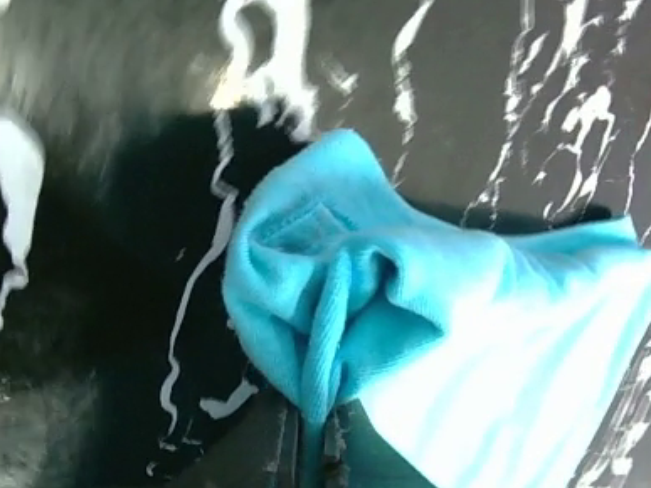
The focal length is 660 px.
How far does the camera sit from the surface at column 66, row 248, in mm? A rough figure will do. Approximately 125mm.
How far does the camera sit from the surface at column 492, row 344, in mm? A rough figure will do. Approximately 204mm.
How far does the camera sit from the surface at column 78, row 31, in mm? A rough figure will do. Approximately 114mm.
